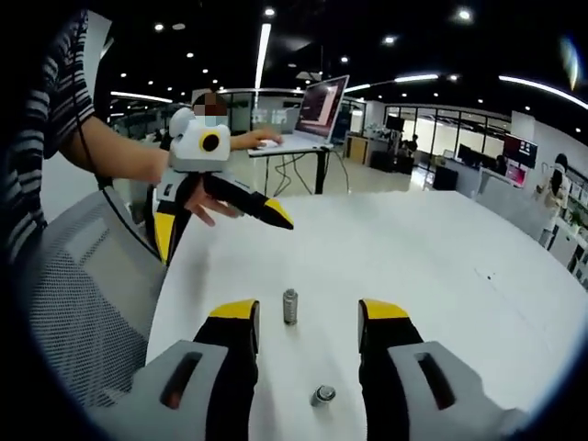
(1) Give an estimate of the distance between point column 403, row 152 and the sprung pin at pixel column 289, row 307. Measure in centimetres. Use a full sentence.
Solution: Point column 403, row 152 and the sprung pin at pixel column 289, row 307 sit about 537.2 cm from each other.
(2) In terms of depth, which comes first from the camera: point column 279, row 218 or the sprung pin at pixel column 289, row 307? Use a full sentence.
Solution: Comparing point column 279, row 218 and the sprung pin at pixel column 289, row 307, the smaller distance from the camera belongs to the sprung pin at pixel column 289, row 307.
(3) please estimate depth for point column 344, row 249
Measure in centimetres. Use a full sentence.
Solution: Relative to the camera, point column 344, row 249 sits at a depth of 36.1 cm.
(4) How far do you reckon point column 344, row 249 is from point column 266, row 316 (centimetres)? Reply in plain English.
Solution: Straight-line distance, point column 344, row 249 to point column 266, row 316: 19.9 cm.
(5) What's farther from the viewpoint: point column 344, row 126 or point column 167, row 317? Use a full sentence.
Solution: Of the pair point column 344, row 126 and point column 167, row 317, the one farther out is point column 344, row 126.
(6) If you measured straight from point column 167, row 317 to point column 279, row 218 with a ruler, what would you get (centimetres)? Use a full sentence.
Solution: The distance from point column 167, row 317 to point column 279, row 218 is 20.9 cm.
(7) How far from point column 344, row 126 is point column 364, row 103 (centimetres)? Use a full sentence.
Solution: The direct distance between point column 364, row 103 and point column 344, row 126 works out to 109.4 cm.
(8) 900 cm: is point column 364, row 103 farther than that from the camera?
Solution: Nope
